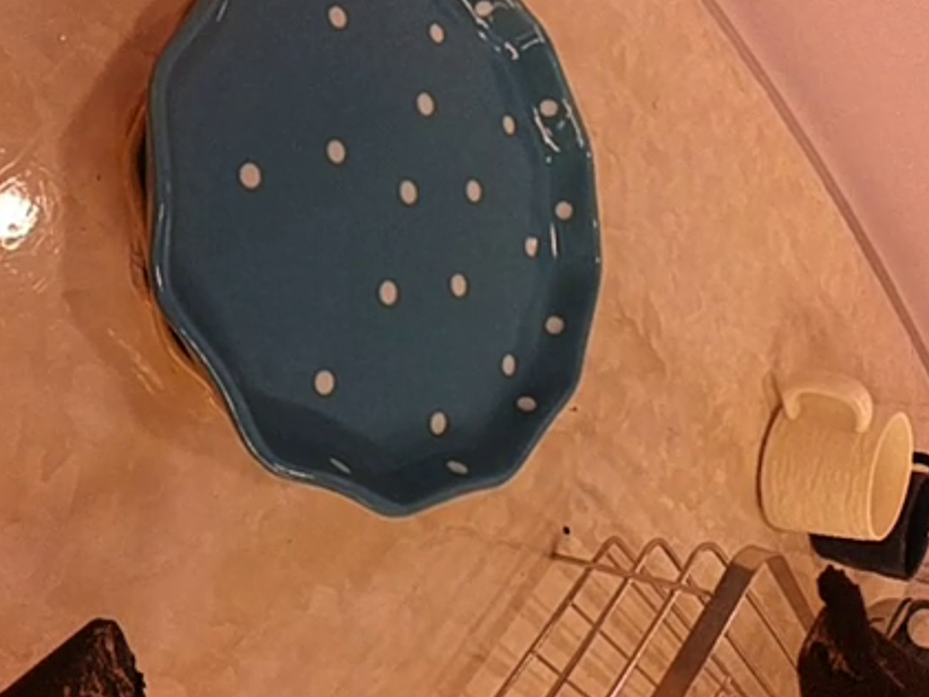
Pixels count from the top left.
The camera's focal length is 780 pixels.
Question: If the goal is to get the cream mug farther from the photo's vertical midline, should I tap its right or left side?
Answer: left

Question: If the camera swivels sideways, in which direction, right or left, does the cream mug get centred before it is lost?
Answer: right

